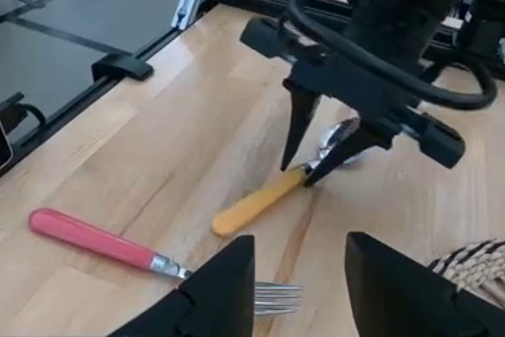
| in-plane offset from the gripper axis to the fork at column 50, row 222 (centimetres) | 15.3 left, then 7.7 down |
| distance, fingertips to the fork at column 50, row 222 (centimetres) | 24.3 |
